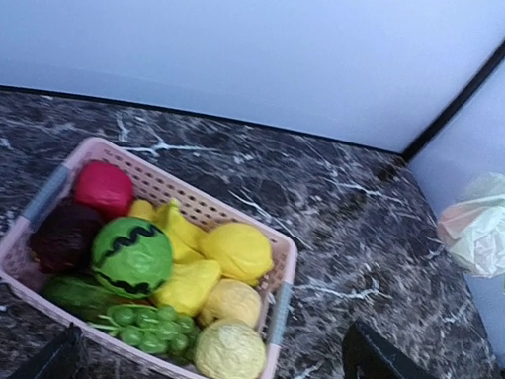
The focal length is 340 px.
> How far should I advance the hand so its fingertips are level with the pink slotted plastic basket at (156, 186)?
0.312 metres in the pointing direction.
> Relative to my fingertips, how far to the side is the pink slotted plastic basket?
Should be 0.070 metres left.
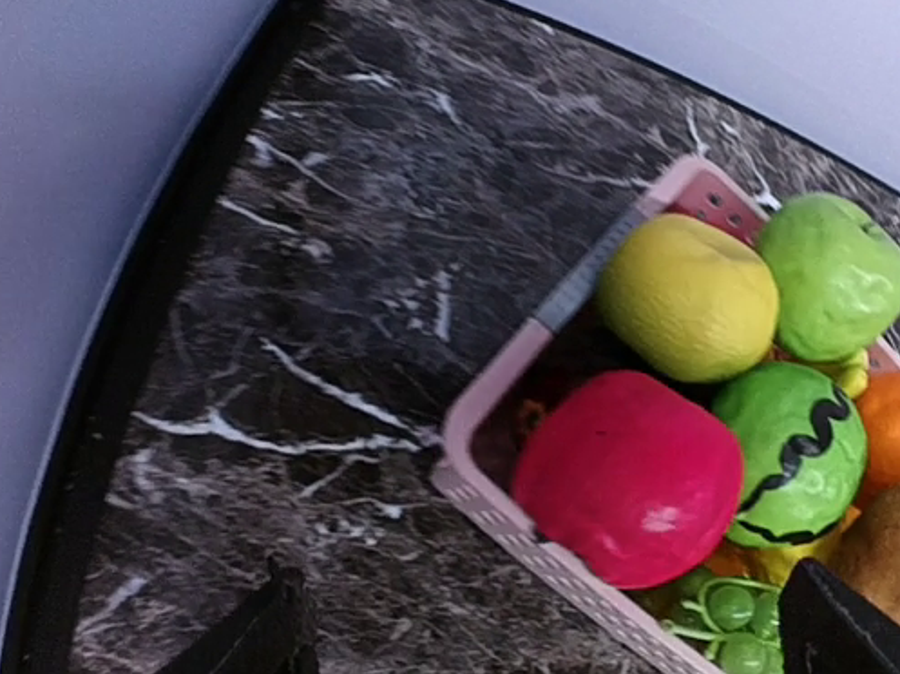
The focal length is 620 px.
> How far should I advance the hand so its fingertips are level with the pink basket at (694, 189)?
0.251 metres in the pointing direction.
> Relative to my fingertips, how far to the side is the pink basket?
Should be 0.080 metres right.
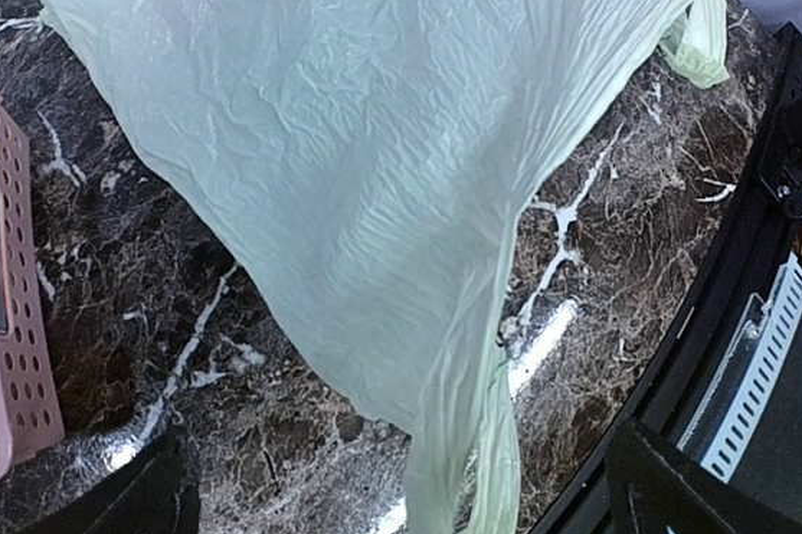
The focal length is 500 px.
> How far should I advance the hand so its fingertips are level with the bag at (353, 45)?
0.083 metres in the pointing direction.
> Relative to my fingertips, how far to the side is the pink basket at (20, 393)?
Should be 0.182 metres left.
